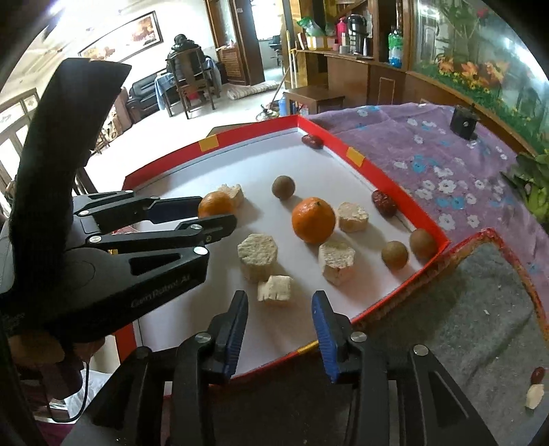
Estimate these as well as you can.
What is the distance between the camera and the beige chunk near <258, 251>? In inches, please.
5.3 inches
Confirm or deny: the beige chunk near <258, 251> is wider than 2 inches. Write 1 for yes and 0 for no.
0
